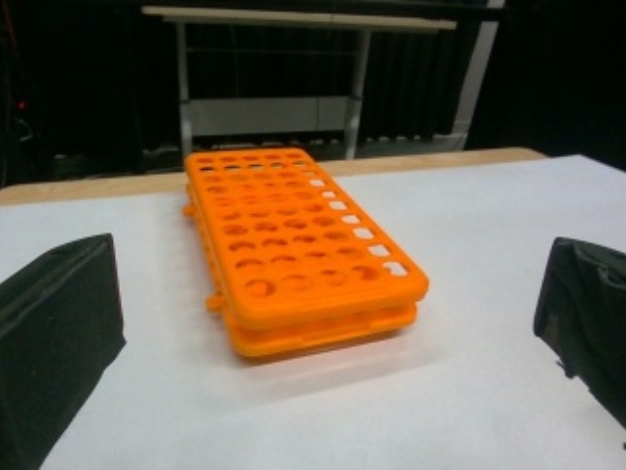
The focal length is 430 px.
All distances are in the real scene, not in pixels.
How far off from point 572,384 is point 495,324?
0.059 metres

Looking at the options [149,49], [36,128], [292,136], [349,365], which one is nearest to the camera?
[349,365]

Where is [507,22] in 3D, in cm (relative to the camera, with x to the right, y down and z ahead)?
(62.5, -68.4, 140.0)

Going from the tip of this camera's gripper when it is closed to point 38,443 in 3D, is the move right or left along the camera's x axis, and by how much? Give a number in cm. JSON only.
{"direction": "left", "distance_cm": 4.3}

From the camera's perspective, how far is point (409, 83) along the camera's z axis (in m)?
2.445

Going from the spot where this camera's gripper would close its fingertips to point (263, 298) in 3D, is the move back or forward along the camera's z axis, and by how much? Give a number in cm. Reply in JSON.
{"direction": "forward", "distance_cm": 12.5}

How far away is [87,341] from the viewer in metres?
0.071

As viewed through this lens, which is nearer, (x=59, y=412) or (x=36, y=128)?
(x=59, y=412)

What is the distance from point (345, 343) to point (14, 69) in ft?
6.437

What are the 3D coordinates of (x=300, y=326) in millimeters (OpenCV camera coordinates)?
(-8, 53, 249)

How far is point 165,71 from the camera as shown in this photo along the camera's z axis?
1.901m

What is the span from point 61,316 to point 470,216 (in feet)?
1.473

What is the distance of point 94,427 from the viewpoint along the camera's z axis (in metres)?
0.209

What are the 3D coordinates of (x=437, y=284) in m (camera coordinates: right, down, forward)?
(0.099, 0.040, 0.348)

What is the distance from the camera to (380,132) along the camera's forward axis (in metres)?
2.544

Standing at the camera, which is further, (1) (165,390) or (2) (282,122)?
(2) (282,122)

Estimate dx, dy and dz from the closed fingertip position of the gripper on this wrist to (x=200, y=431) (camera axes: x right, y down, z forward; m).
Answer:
(-0.061, 0.094, 0.101)

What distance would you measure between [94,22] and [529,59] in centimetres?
146.2

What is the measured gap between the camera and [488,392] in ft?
0.848

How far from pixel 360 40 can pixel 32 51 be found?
134.0 centimetres

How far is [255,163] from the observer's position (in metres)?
0.411

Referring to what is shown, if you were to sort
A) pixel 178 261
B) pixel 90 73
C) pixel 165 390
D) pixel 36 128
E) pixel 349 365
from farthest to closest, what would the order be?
pixel 36 128
pixel 90 73
pixel 178 261
pixel 349 365
pixel 165 390

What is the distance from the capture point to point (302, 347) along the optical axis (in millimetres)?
256

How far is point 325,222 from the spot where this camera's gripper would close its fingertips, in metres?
0.214

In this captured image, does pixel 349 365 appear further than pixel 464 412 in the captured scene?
Yes

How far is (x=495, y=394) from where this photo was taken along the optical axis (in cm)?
25.7

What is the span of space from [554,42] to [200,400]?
141.4cm
